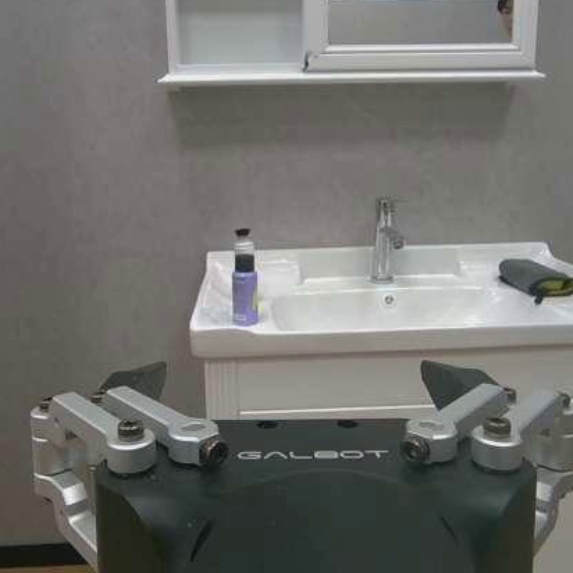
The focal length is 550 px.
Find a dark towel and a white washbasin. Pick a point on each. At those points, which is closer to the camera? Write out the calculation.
Dark towel: pixel (536, 276), depth ≈ 108.1 cm
White washbasin: pixel (433, 328), depth ≈ 81.6 cm
Comparison: 81.6 < 108.1
Closer: white washbasin
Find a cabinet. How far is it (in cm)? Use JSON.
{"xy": [237, 4], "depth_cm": 112.6}
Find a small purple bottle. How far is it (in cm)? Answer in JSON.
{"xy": [246, 291], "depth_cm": 91.8}
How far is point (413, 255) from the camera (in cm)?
125.7
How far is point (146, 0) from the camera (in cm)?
110.0
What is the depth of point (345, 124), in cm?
119.2
